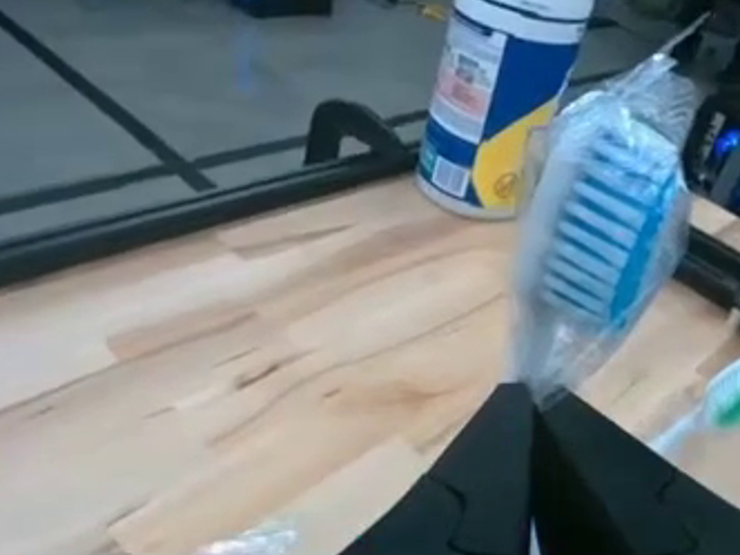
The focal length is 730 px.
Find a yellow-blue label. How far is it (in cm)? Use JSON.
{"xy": [507, 79], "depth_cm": 55.9}
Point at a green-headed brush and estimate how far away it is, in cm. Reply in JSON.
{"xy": [732, 393], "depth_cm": 22.4}
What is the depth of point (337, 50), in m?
3.505
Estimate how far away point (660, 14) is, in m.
4.531
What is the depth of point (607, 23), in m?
4.713
